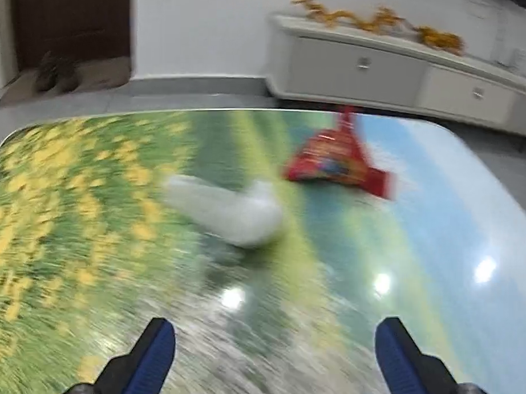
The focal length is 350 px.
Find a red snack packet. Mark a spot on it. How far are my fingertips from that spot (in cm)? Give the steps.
Where the fingertips would meet: at (275, 320), depth ~ 13.1 cm
Red snack packet: at (332, 154), depth ~ 27.7 cm
Forward = object depth - fingertip depth = 27.7 - 13.1 = 14.6 cm
Right of the fingertips ~ 4.6 cm
Down from the fingertips ~ -9.5 cm
Straight-line distance = sqrt(forward**2 + right**2 + down**2) = sqrt(14.6**2 + 4.6**2 + (-9.5)**2) = 18.0 cm
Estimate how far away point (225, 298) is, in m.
0.208
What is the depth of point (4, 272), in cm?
19.2
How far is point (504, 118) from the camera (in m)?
1.491
